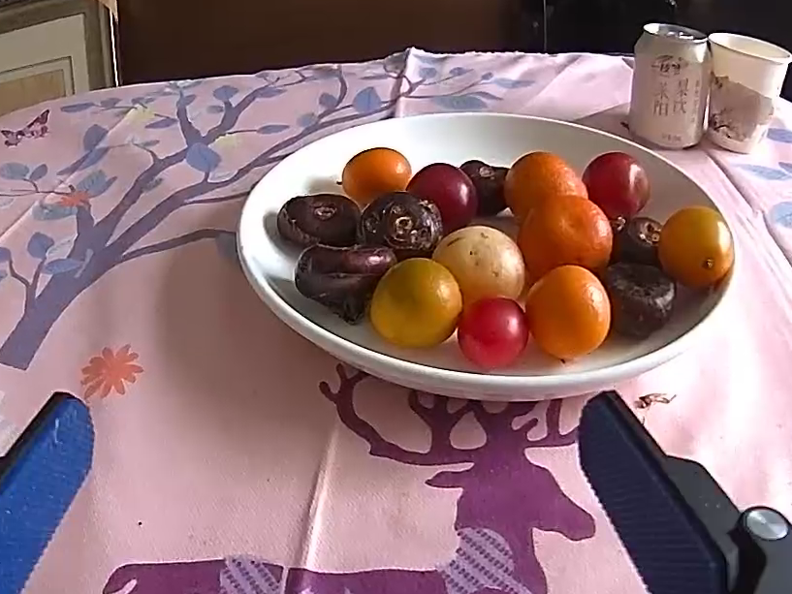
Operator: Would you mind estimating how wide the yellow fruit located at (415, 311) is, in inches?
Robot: 1.4
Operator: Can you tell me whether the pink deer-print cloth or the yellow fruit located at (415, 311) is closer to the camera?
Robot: pink deer-print cloth
